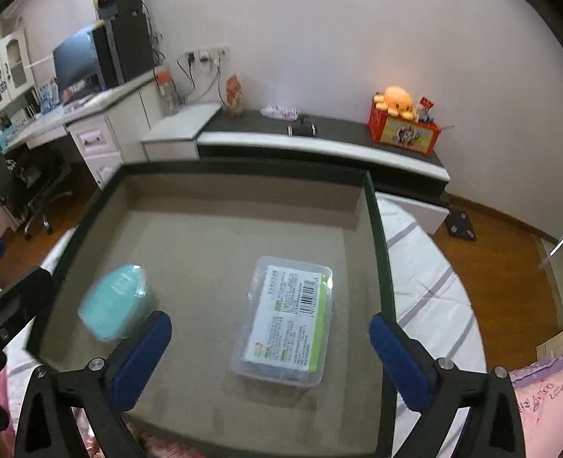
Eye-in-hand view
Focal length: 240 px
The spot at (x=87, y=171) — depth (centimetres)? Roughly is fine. It's 154cm away.
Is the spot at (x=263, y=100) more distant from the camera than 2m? No.
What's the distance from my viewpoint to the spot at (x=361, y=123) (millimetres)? I'd estimate 1140mm.
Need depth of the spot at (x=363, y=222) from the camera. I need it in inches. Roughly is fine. Roughly 8in from the viewpoint.
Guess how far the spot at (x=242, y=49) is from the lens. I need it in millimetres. Roughly 924mm from the viewpoint.
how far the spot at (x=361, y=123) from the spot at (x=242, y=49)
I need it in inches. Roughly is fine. I get 29in.
